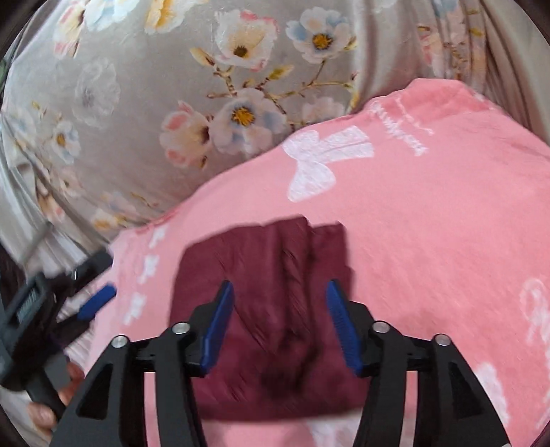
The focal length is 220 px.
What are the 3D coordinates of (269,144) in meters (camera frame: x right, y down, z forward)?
(-0.018, -0.239, 0.634)

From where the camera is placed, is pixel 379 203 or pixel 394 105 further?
pixel 394 105

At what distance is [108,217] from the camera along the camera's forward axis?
0.718 meters

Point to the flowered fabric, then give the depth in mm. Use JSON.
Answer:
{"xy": [171, 98], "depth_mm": 457}

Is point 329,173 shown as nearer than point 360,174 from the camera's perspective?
No

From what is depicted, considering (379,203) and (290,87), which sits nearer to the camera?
(379,203)

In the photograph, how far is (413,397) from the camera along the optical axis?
122 millimetres

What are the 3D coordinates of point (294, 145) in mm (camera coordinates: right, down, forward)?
(53, -220, 588)

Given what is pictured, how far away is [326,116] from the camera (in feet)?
1.882

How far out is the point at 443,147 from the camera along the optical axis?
1.003 feet

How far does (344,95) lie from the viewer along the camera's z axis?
1.694ft

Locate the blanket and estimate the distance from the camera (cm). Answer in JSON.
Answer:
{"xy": [437, 223], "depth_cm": 23.2}

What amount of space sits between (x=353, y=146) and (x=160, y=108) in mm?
497

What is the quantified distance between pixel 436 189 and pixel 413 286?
168mm

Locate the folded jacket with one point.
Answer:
[274,312]

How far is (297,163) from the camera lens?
527 mm

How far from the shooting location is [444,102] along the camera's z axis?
1.212 ft

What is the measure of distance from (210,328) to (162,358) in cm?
2.4

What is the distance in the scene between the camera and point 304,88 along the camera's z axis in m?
0.505

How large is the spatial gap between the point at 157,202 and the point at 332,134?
631 millimetres
